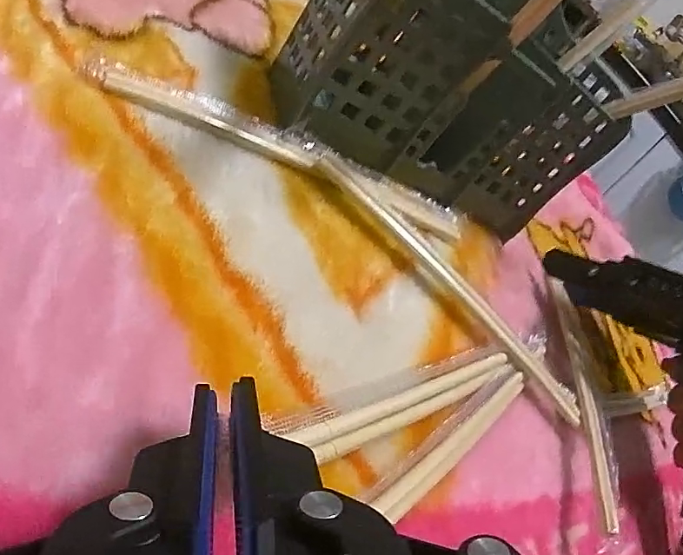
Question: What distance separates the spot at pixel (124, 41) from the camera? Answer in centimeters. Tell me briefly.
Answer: Around 21.8 cm.

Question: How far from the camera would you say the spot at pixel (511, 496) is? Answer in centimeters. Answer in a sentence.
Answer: The spot at pixel (511, 496) sits about 20.5 cm away.

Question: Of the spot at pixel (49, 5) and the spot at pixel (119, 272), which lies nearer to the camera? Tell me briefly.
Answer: The spot at pixel (119, 272), it seems.

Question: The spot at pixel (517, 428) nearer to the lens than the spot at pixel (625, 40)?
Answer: Yep

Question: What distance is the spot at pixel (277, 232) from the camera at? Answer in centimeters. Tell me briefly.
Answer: 20.4 cm.

